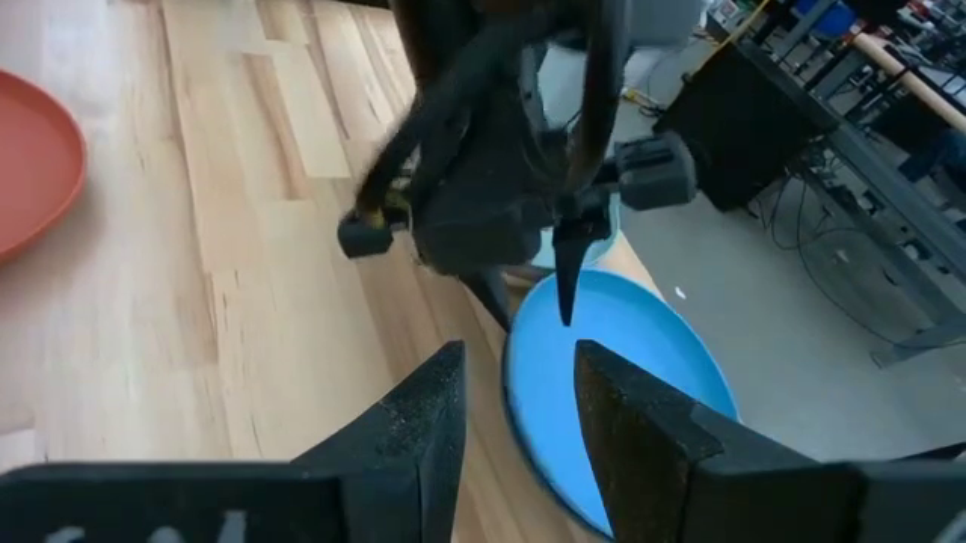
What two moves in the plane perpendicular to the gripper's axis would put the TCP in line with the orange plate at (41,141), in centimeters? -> left by 33.0, up by 2.4
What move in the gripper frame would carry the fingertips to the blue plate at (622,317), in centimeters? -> right by 10.7, down by 11.9, forward by 27.2
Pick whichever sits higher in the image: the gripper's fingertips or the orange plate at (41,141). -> the orange plate at (41,141)
